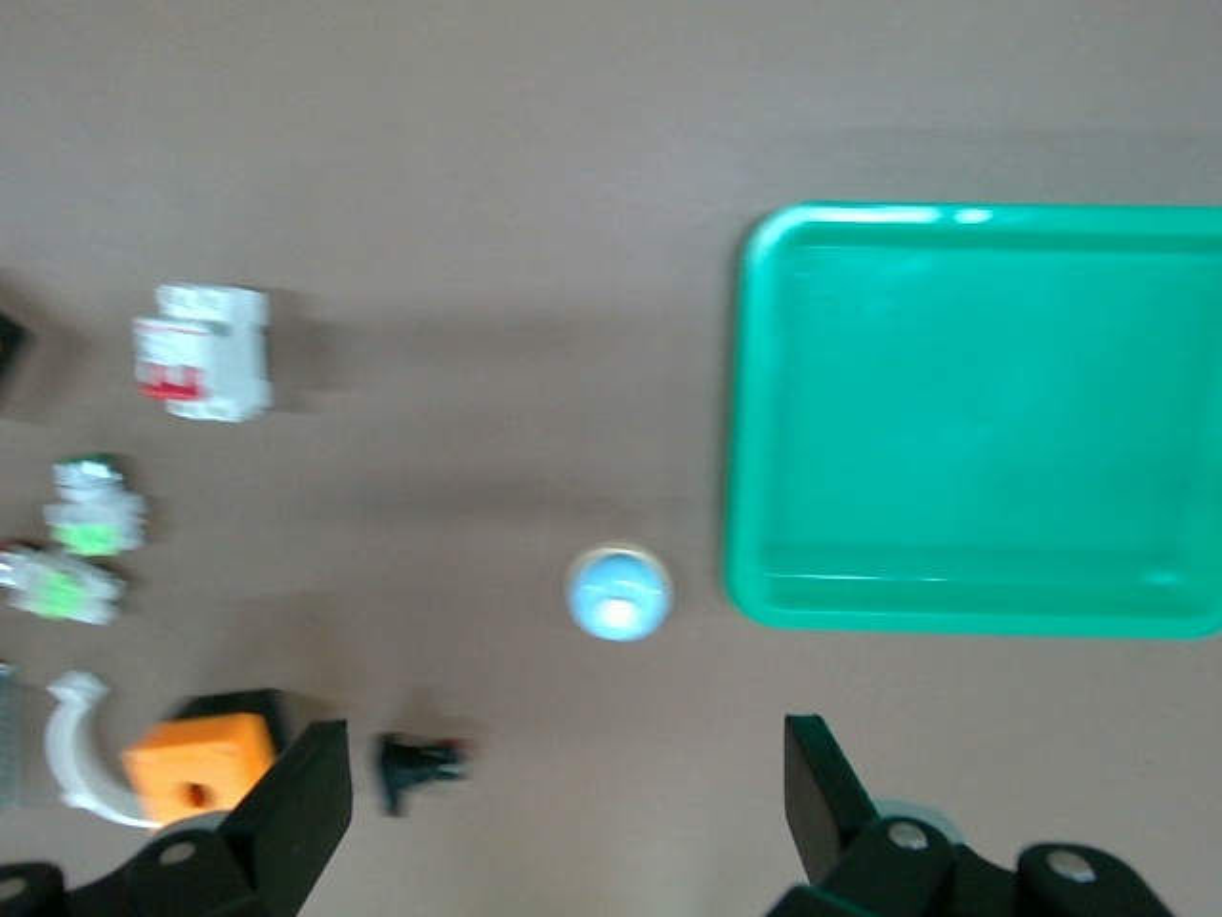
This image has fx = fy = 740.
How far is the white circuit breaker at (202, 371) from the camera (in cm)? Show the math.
Actual size ≈ 7.8 cm
Edge pixels: (202, 285), (202, 419)
Size in pixels = 419 - 285 = 134 px
Distance = focal length × actual size / size in pixels = 740 × 7.8 / 134 = 43.1 cm
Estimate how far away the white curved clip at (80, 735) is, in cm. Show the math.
Actual size ≈ 11.5 cm
Edge pixels: (61, 679), (111, 820)
Size in pixels = √((111 - 61)² + (820 - 679)²) = 150 px
Distance = focal length × actual size / size in pixels = 740 × 11.5 / 150 = 56.7 cm
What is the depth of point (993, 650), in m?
0.51
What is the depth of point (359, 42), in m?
0.42
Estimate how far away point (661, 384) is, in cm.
47.1
